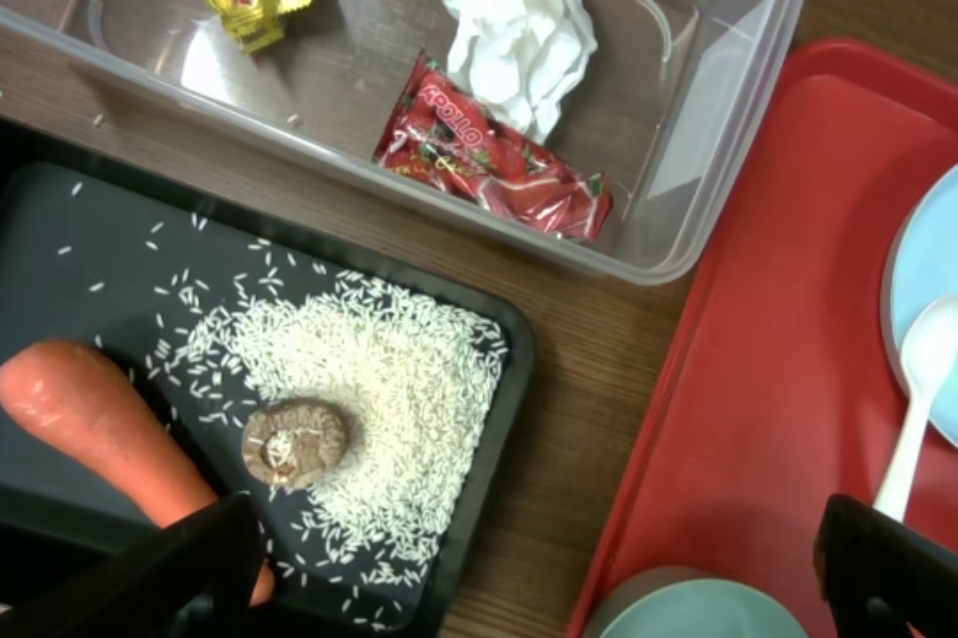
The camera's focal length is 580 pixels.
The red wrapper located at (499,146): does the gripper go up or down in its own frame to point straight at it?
up
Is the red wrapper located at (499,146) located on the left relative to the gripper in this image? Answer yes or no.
yes
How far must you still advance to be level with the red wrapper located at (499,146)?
8.0in
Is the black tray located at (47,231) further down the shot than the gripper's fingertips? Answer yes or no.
no
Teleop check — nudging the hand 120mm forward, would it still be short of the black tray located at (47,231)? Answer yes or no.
yes
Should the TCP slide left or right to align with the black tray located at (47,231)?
left
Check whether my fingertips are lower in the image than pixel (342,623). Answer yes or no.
no
